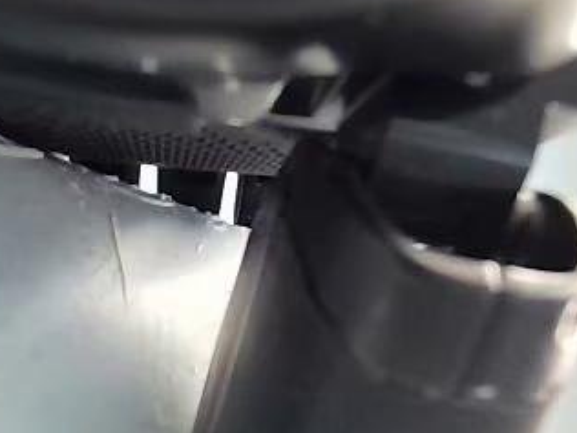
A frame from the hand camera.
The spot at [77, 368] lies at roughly 8.2 cm from the camera.
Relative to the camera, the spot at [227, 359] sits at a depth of 6.8 cm.
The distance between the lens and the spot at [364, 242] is 5.3 cm.
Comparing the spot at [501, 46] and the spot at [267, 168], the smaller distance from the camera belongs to the spot at [501, 46].
